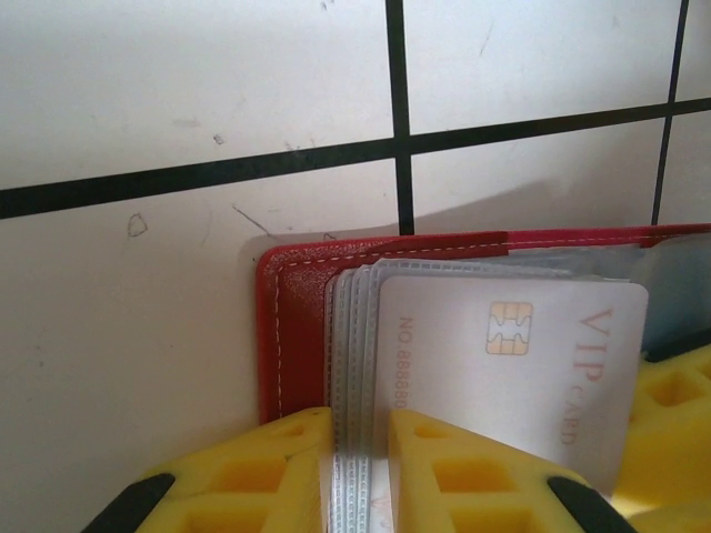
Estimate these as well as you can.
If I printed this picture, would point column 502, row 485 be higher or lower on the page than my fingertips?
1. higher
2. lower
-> 2. lower
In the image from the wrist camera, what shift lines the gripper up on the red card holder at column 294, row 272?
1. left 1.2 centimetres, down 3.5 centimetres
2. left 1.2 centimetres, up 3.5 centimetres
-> 2. left 1.2 centimetres, up 3.5 centimetres
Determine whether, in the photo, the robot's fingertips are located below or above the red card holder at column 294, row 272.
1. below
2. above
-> 1. below
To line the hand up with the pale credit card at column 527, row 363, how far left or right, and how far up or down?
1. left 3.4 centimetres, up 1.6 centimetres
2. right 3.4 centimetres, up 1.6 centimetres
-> 2. right 3.4 centimetres, up 1.6 centimetres
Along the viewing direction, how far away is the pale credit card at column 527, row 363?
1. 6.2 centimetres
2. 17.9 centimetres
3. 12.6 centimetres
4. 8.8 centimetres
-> 4. 8.8 centimetres
